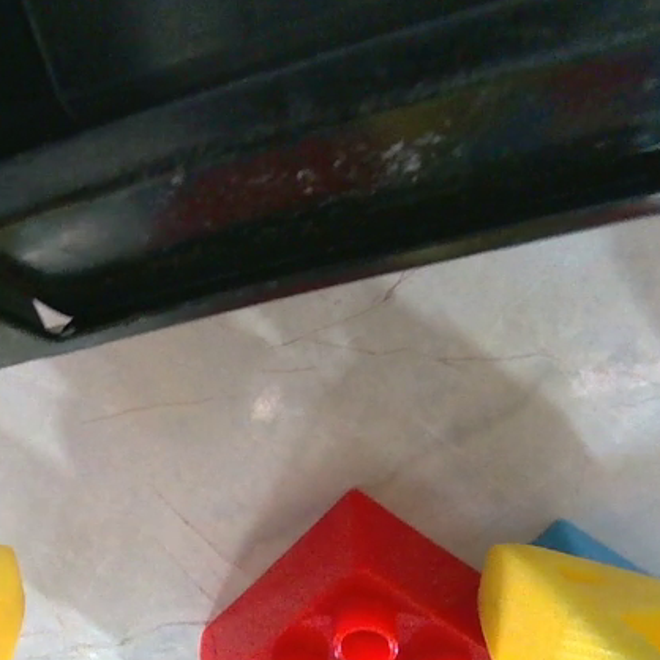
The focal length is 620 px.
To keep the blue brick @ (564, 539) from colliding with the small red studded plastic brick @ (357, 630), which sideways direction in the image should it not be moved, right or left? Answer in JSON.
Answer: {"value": "left"}
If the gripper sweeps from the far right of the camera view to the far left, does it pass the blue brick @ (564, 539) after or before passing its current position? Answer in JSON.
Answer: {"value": "before"}
